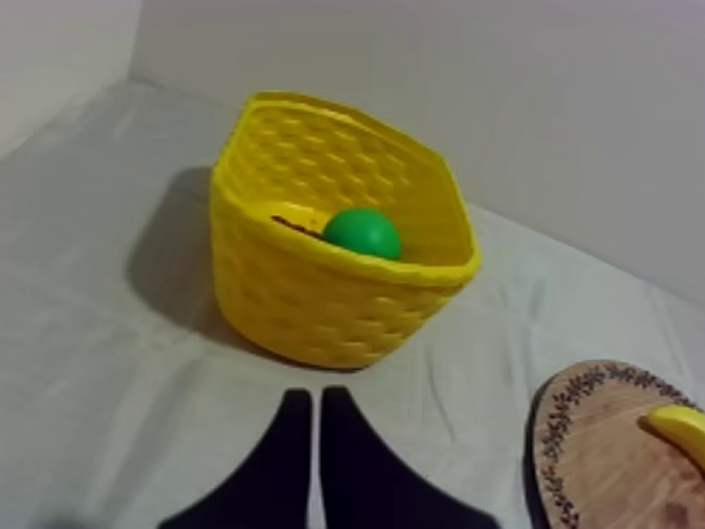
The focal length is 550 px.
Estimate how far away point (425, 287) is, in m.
0.321
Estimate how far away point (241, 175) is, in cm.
46.1
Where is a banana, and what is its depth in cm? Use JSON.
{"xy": [683, 425], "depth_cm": 39.0}
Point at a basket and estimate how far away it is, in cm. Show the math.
Location: (328, 304)
Endpoints: (213, 179), (447, 299)
Size in pixels = √((447 − 213)² + (299 − 179)²) = 263 px
Actual size ≈ 16.2 cm
Distance from the camera = focal length × actual size / size in pixels = 550 × 16.2 / 263 = 33.9 cm
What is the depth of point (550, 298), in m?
0.544
